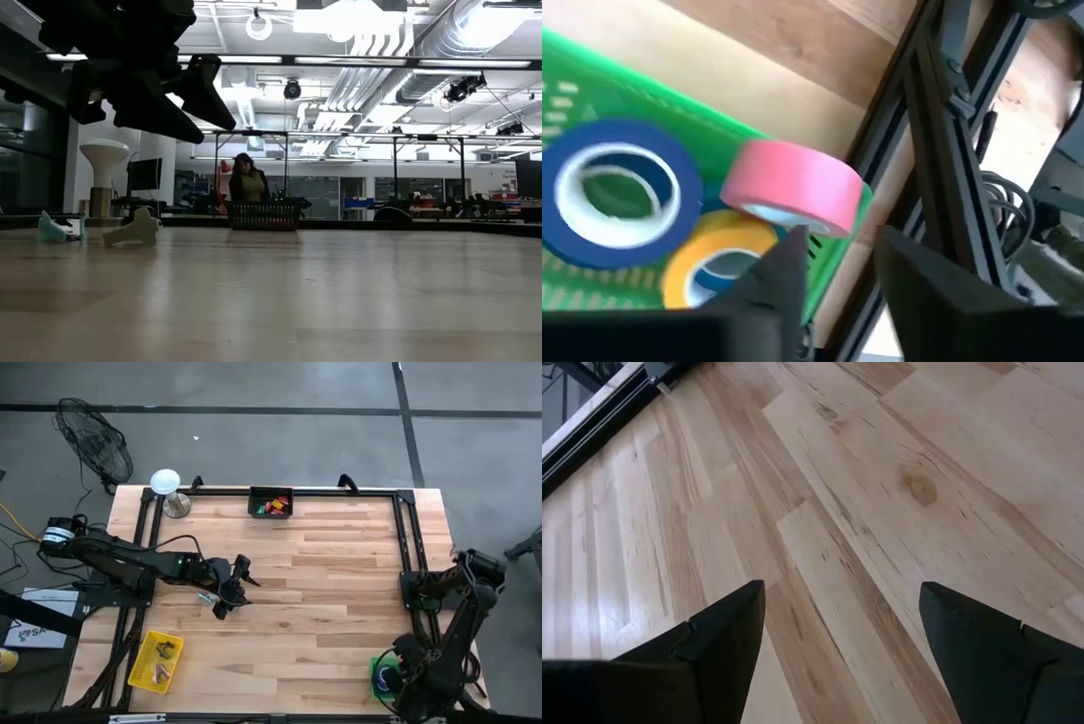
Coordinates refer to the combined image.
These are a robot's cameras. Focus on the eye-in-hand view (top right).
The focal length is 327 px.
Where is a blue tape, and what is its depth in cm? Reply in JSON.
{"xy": [614, 191], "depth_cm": 16.5}
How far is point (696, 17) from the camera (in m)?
0.166
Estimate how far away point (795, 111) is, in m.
0.198
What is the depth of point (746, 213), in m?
0.156
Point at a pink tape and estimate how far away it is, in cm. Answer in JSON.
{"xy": [793, 186], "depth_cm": 11.9}
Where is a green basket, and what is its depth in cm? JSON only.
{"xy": [548, 60], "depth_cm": 14.2}
